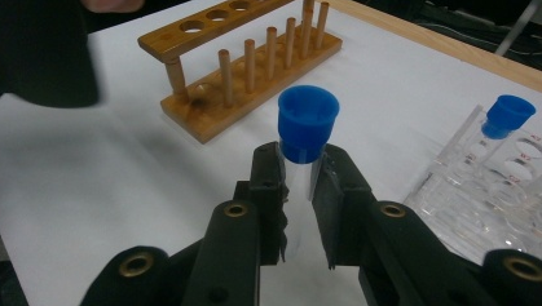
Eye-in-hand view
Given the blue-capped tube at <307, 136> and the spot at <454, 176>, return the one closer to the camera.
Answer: the blue-capped tube at <307, 136>
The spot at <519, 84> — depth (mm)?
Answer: 341 mm
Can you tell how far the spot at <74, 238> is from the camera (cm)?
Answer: 20.8 cm
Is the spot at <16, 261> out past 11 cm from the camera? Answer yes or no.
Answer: yes
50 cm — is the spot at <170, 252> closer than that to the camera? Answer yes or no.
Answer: yes
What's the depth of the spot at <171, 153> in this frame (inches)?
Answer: 10.3 in
